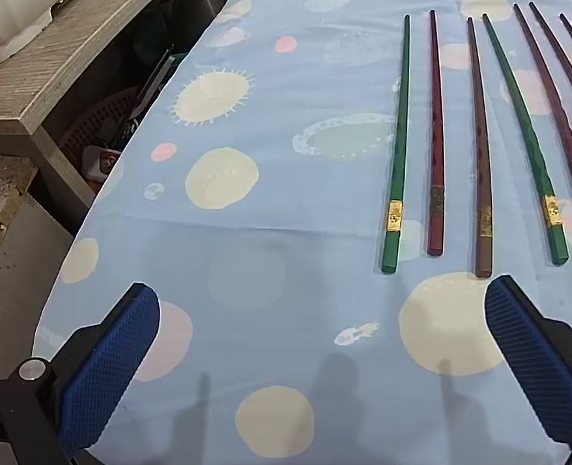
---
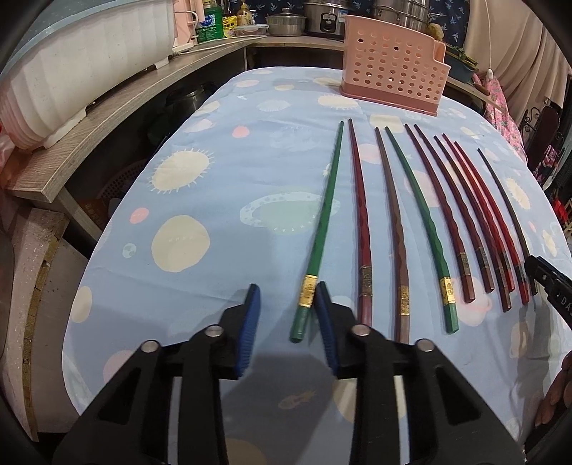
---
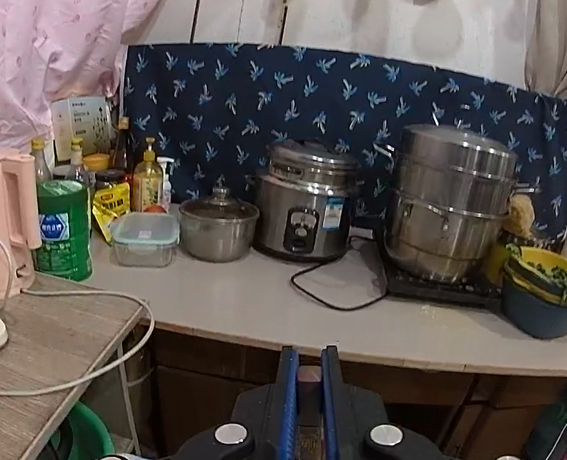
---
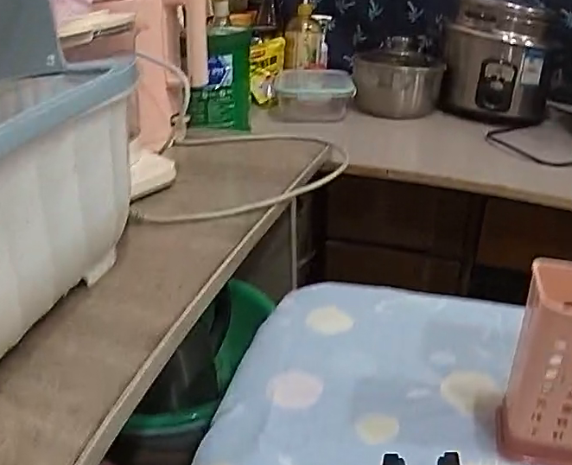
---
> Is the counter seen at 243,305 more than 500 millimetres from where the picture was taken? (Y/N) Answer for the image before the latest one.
Y
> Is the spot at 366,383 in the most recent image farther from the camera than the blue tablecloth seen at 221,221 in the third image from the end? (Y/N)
Y
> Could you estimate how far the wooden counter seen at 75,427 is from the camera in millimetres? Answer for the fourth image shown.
approximately 326 millimetres
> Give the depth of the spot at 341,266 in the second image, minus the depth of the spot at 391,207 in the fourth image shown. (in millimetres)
-791 millimetres
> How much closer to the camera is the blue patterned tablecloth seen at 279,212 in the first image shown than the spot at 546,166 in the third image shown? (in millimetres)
744 millimetres
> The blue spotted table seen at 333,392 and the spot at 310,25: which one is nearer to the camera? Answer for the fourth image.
the blue spotted table seen at 333,392
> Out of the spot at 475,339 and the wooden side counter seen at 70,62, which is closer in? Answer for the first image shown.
the spot at 475,339
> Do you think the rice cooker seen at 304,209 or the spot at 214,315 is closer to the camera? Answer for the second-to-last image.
the spot at 214,315
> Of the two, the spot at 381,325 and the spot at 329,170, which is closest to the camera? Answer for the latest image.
the spot at 381,325
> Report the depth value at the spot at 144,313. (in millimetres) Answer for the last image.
approximately 436 millimetres
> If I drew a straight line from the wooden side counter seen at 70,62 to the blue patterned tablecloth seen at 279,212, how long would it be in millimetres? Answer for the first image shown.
approximately 212 millimetres
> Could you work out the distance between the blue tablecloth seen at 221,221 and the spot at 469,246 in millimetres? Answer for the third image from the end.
approximately 206 millimetres
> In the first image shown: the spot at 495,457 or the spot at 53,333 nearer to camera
the spot at 495,457
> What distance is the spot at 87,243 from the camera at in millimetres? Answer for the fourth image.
approximately 432 millimetres
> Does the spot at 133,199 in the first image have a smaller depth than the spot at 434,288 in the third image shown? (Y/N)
Y
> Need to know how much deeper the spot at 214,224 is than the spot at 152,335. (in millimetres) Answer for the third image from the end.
approximately 48 millimetres
